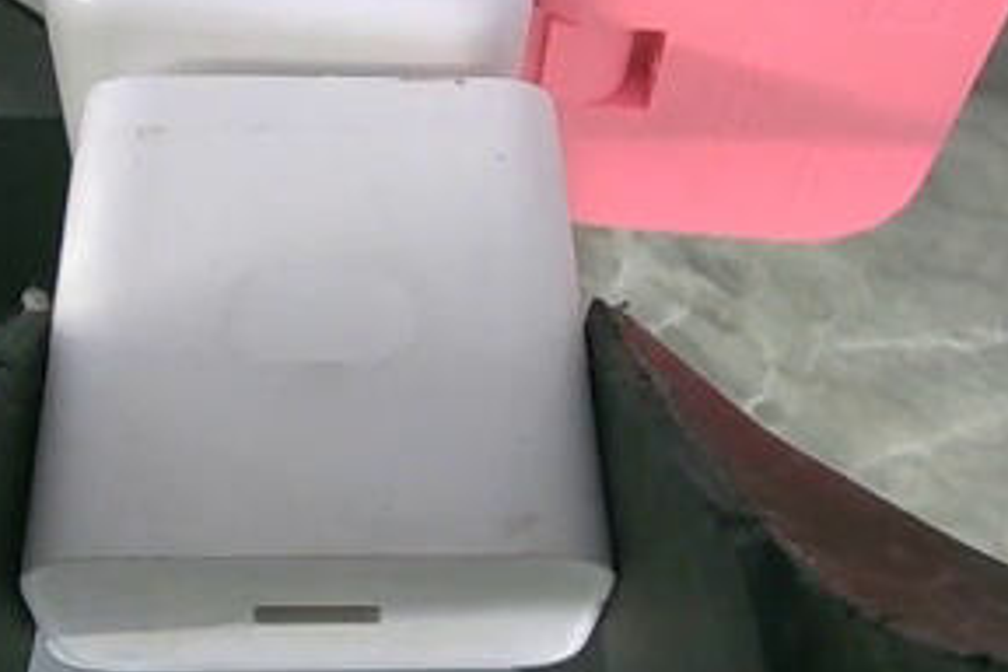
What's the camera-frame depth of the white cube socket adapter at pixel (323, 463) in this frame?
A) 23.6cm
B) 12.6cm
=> B
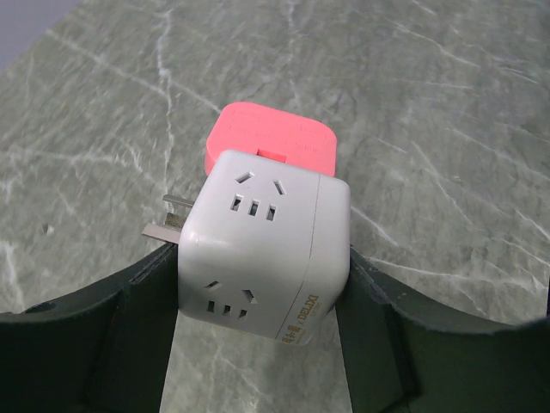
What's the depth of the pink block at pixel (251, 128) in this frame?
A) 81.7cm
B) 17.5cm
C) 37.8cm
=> B
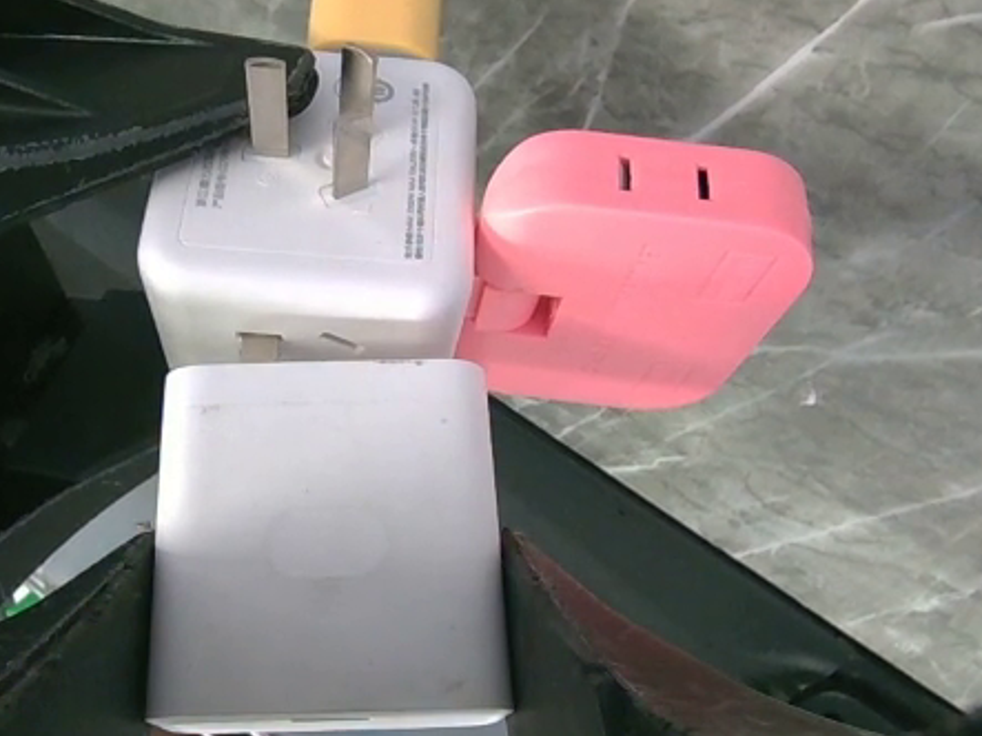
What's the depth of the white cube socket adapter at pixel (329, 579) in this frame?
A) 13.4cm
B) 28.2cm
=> A
